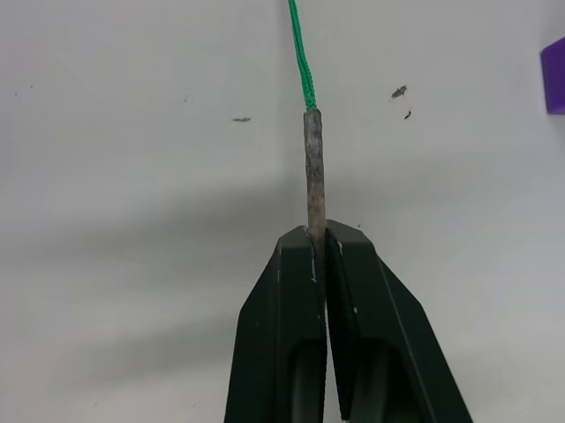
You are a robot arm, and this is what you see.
distance from camera to pixel (94, 361) = 4.1in
distance from camera to pixel (139, 383) = 4.2in
distance from camera to pixel (181, 302) = 4.3in
distance from camera to pixel (319, 121) = 4.0in
